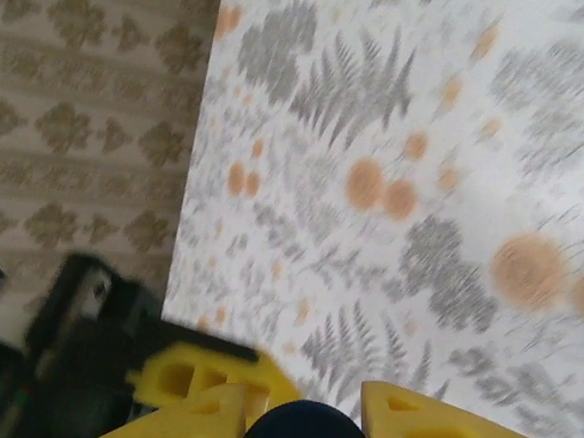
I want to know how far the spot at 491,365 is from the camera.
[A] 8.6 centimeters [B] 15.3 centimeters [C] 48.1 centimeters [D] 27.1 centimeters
[D] 27.1 centimeters

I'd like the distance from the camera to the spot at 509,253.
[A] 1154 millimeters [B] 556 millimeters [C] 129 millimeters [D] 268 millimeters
[D] 268 millimeters

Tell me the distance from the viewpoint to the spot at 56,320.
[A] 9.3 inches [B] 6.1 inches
[B] 6.1 inches

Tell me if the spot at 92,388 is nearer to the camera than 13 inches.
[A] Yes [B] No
[A] Yes

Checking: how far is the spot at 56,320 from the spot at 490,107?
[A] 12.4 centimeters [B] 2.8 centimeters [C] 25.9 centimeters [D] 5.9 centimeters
[C] 25.9 centimeters

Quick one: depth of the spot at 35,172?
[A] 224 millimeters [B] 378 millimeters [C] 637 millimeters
[C] 637 millimeters

